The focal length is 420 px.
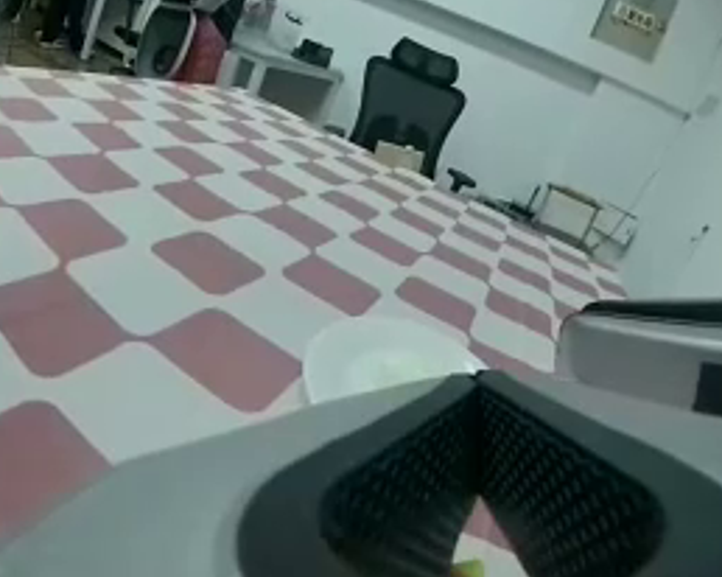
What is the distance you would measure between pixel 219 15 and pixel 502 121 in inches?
72.83

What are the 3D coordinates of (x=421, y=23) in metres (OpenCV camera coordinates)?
(0.353, -1.791, 2.485)

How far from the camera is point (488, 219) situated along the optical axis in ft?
2.54

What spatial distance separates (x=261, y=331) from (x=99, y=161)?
0.937 ft

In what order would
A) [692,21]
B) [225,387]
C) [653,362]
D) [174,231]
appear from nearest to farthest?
[653,362]
[225,387]
[174,231]
[692,21]

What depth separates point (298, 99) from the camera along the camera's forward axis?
285.8 centimetres

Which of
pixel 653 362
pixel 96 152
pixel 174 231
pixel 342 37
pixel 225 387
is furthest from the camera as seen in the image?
pixel 342 37

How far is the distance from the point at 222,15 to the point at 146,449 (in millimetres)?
2382

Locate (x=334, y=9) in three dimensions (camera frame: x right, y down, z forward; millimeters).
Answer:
(-278, -1998, 2681)

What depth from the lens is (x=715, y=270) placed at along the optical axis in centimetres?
148.1

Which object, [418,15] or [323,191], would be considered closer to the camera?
[323,191]

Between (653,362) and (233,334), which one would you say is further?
(233,334)

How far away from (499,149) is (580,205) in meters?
0.67

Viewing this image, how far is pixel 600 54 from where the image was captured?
207.7 centimetres

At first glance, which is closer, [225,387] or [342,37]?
[225,387]

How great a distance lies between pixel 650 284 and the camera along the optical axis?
6.643ft

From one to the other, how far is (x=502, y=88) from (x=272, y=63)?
1471mm

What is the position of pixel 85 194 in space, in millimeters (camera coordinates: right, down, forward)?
(-256, -73, 366)

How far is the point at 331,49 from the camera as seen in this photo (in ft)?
8.37

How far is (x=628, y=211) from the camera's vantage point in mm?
2394

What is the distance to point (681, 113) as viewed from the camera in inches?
79.59

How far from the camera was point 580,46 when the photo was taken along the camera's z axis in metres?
2.10

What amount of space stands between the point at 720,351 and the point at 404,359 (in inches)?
9.77
